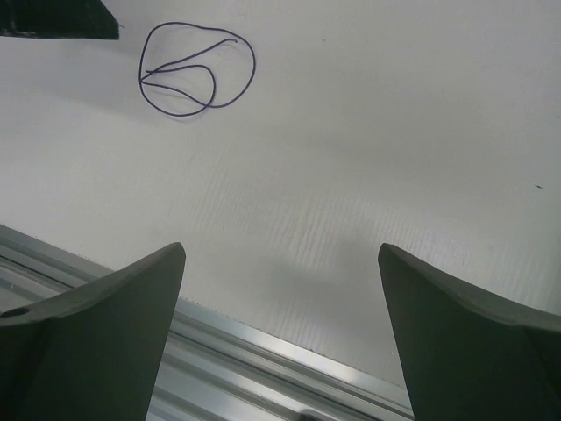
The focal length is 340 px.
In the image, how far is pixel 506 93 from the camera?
0.29m

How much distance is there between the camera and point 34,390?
0.06 meters

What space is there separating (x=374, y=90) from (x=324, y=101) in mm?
45

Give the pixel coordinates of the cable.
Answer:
(214,86)

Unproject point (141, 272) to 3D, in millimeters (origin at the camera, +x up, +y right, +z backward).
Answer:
(-20, -45, -108)

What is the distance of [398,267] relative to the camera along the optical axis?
127 millimetres

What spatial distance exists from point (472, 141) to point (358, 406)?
0.24 meters

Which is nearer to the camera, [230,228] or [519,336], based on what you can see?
[519,336]

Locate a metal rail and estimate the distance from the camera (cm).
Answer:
(263,346), 29.2 cm

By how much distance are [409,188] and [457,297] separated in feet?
0.70

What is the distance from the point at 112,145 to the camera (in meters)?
0.34

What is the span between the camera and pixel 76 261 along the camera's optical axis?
0.33 m

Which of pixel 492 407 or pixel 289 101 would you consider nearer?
pixel 492 407

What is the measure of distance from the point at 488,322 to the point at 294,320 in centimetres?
23.1

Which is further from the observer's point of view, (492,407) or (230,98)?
(230,98)

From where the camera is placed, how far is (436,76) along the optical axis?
300 millimetres

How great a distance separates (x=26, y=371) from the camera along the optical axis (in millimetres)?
60

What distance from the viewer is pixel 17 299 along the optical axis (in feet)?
1.08

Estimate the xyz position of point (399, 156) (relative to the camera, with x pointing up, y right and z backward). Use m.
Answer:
(0.044, 0.097, -0.292)
